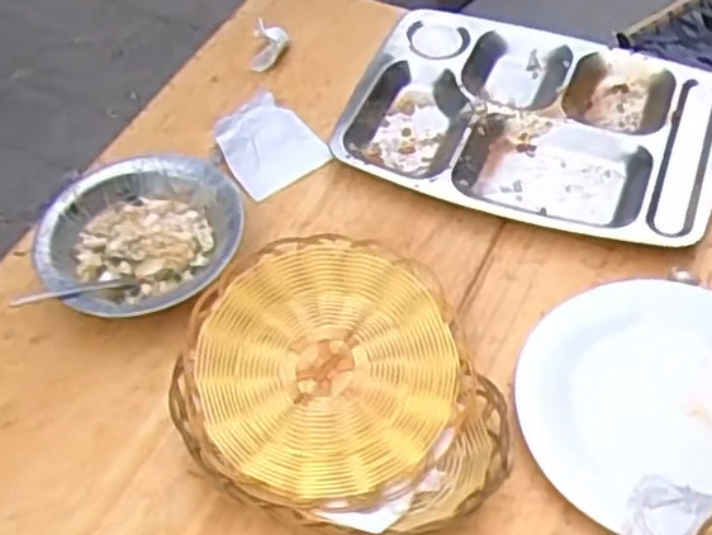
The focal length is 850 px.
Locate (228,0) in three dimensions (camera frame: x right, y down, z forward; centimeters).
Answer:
(-31.3, -65.5, 211.1)

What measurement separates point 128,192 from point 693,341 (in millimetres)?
514

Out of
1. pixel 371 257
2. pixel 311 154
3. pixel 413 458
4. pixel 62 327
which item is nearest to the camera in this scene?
pixel 413 458

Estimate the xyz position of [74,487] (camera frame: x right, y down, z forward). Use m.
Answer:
(-0.212, 0.165, 0.643)

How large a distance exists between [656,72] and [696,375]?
35.4cm

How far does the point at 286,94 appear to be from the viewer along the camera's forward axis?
928mm

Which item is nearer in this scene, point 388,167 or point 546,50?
point 388,167

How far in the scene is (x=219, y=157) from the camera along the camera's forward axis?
33.43 inches

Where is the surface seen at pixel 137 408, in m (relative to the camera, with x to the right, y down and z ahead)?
(-0.173, 0.112, 0.679)

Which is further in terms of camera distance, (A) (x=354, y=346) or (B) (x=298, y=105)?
(B) (x=298, y=105)

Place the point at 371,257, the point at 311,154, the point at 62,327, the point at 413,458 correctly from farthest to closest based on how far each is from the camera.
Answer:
the point at 311,154 > the point at 62,327 > the point at 371,257 > the point at 413,458

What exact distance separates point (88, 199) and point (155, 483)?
0.964 feet

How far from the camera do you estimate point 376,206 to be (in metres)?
0.793

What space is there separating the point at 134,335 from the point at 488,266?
30.6cm

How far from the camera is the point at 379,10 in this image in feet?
3.226

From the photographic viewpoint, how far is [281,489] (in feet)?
1.919

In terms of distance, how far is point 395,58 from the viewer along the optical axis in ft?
2.965

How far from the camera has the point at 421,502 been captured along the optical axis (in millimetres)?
581

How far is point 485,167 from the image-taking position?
808mm

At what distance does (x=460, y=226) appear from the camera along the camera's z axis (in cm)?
77.2

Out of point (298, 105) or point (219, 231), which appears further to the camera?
point (298, 105)

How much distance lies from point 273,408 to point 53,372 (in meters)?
0.214

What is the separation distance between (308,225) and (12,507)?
34.2 cm
